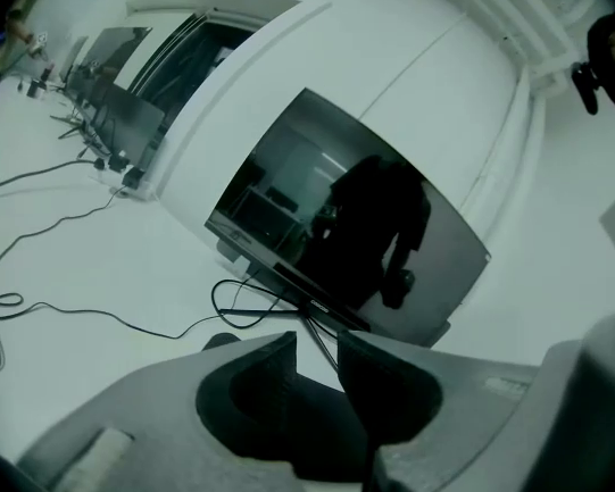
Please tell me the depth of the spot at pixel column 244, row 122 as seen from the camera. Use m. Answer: Looks like 0.508 m.
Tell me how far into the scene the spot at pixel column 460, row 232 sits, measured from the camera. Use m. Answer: Maybe 0.314 m.
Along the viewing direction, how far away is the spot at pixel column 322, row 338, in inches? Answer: It's roughly 17.7 in from the lens.
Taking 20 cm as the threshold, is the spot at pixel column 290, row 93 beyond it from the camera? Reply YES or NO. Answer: YES
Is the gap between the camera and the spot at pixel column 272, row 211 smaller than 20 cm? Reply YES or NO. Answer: NO
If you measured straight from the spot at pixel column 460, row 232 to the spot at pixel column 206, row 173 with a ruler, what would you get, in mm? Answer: The distance is about 784 mm.
